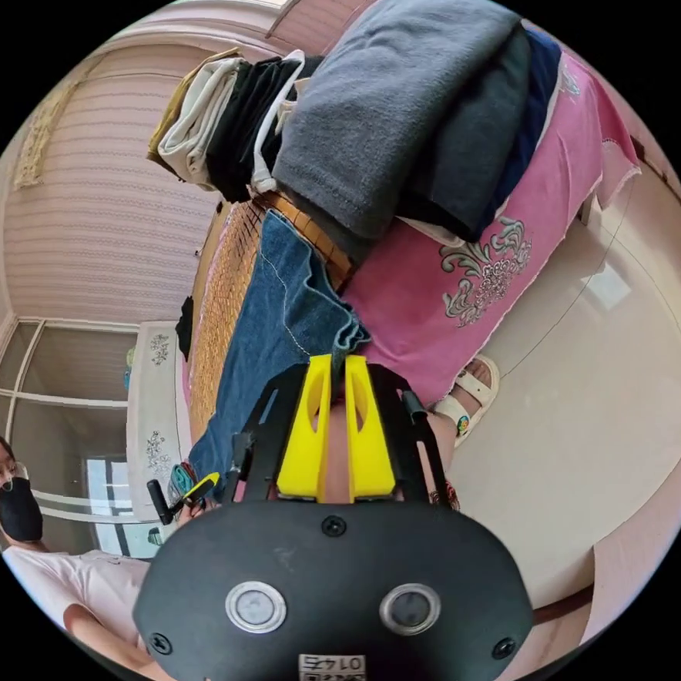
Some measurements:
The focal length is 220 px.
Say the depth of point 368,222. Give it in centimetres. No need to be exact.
11

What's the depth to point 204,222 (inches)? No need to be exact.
52

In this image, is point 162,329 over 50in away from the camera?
Yes.

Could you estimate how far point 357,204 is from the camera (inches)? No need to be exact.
4

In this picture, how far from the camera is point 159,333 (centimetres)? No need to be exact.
161

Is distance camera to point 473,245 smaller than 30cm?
Yes.

